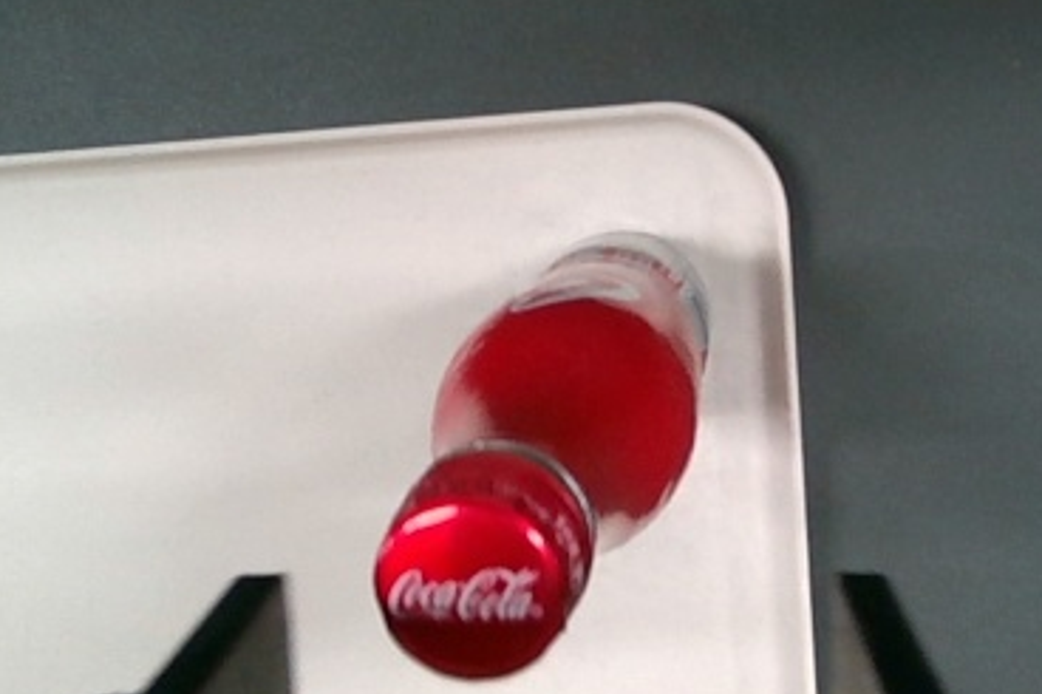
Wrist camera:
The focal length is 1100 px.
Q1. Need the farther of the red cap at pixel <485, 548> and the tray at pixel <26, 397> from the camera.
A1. tray

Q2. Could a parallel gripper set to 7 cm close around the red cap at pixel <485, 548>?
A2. yep

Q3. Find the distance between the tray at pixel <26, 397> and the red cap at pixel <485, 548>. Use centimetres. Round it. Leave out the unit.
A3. 26

